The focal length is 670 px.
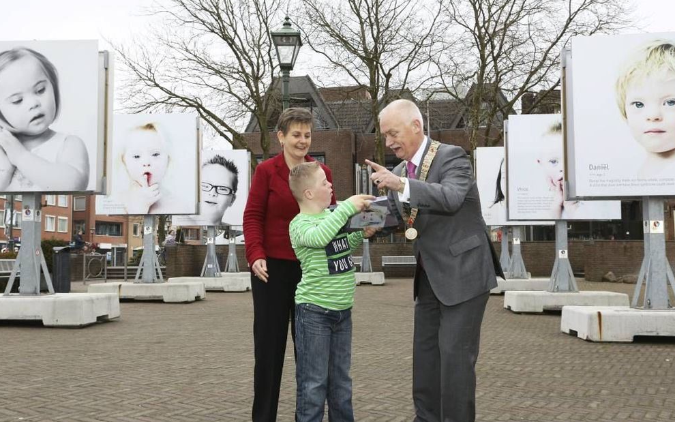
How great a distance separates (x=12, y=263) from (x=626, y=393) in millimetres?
14808

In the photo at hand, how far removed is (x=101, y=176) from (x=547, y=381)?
23.9ft

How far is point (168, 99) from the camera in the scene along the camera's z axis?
1060 inches

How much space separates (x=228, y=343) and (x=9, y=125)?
509cm

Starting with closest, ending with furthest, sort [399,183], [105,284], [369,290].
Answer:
[399,183] < [105,284] < [369,290]

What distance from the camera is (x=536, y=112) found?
29.2 m

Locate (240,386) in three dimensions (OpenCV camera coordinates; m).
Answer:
(-0.79, 1.43, 5.41)

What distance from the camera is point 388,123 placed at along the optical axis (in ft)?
11.2

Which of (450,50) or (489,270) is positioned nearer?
(489,270)

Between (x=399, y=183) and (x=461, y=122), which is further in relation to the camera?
(x=461, y=122)

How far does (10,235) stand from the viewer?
3369 cm

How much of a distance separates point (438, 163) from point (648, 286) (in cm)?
607

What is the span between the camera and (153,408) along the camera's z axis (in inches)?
179

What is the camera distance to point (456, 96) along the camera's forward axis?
2578 cm

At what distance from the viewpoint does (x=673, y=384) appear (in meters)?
5.54

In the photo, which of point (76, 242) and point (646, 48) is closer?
point (646, 48)

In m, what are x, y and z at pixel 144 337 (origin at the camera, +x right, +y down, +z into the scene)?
(-2.48, 1.63, 8.56)

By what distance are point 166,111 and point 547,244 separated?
16556 millimetres

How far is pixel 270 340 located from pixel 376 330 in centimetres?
596

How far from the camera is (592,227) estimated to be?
31.7 metres

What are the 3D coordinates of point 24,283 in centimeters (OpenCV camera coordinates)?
(-462, 107, 979)

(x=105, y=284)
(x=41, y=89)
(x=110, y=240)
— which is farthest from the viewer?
(x=110, y=240)

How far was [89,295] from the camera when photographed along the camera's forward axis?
981cm
